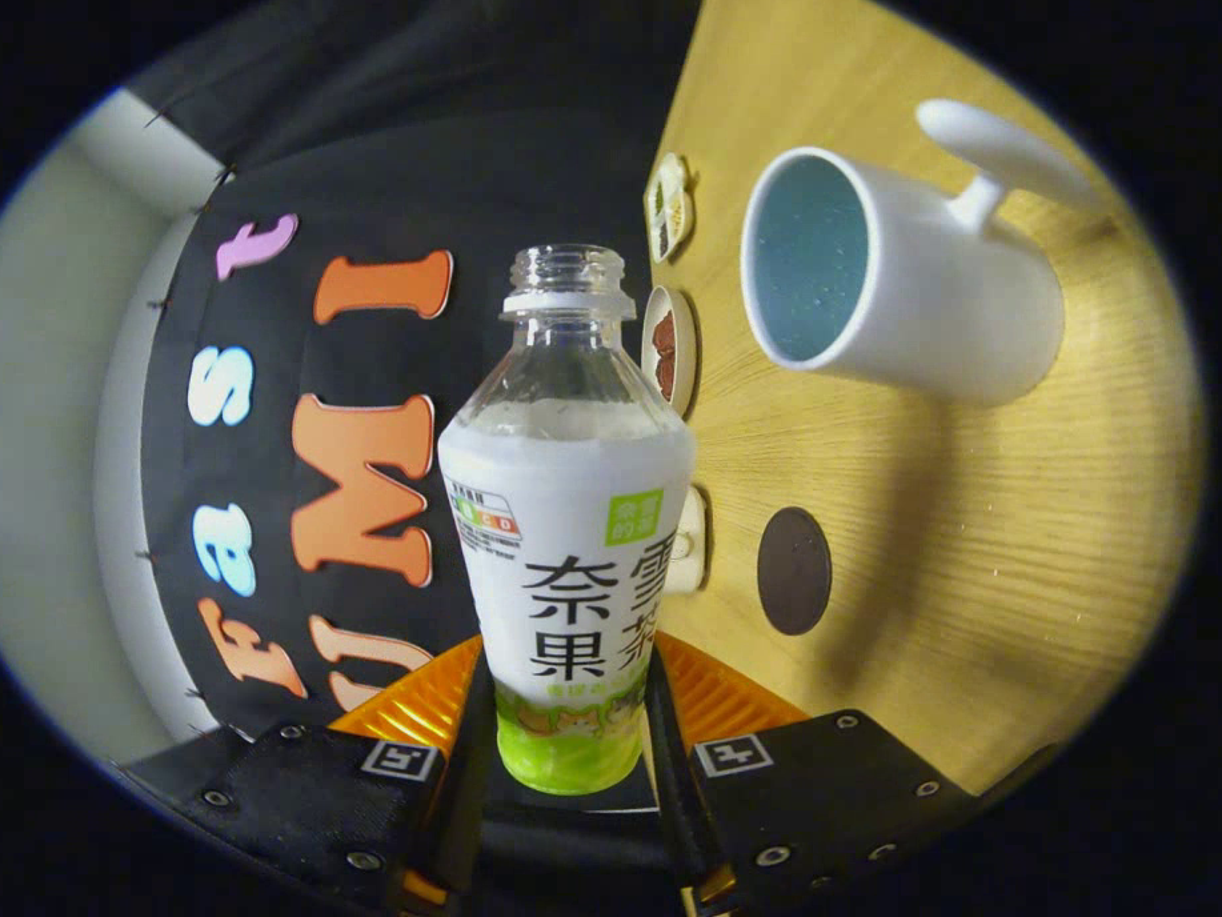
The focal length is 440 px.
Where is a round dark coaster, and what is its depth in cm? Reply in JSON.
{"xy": [790, 545], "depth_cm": 23.5}
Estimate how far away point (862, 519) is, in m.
0.17
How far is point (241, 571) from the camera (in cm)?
72.2
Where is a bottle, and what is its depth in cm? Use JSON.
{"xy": [565, 441], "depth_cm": 7.8}
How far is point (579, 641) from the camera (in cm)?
9.4
